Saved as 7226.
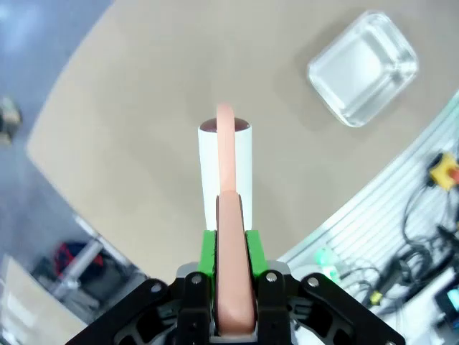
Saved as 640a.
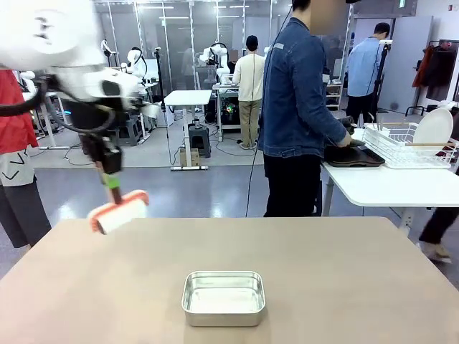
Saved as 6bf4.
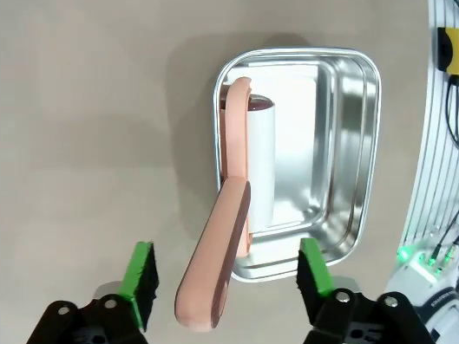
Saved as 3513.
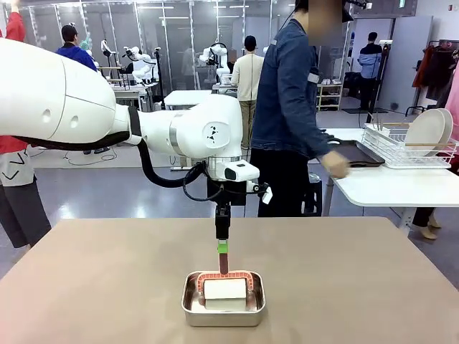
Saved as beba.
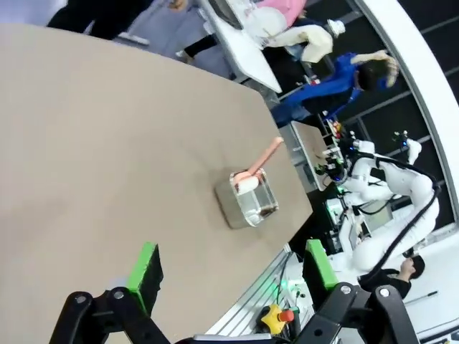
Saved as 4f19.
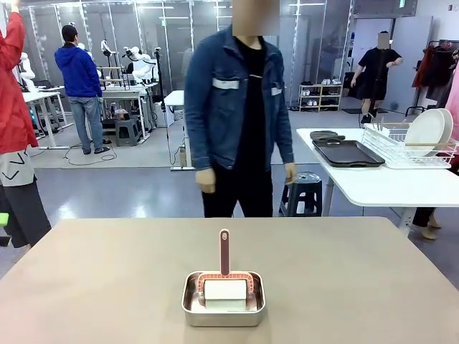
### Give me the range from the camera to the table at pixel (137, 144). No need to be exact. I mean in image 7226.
~0.47 m

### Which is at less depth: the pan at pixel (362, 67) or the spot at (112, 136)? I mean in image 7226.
The pan at pixel (362, 67)

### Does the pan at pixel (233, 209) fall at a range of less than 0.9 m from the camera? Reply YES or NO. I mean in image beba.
YES

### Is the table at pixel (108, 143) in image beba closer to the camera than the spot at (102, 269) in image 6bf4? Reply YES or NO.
NO

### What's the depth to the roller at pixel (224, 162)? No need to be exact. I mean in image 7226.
~0.18 m

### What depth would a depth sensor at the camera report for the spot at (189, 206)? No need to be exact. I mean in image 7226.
~0.50 m

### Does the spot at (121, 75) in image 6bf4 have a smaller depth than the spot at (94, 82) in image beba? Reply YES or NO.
YES

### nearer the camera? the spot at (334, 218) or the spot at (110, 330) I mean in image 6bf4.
The spot at (110, 330)

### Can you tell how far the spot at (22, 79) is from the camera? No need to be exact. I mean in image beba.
~0.27 m

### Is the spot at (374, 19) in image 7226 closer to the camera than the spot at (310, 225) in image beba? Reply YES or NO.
YES

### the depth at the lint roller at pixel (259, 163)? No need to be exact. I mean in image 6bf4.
~0.22 m

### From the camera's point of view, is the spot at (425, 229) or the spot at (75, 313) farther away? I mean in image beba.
The spot at (425, 229)

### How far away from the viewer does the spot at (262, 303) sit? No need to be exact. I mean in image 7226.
~0.10 m

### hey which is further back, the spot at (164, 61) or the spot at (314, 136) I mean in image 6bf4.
The spot at (314, 136)

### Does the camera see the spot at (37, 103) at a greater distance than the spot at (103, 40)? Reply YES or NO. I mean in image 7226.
YES

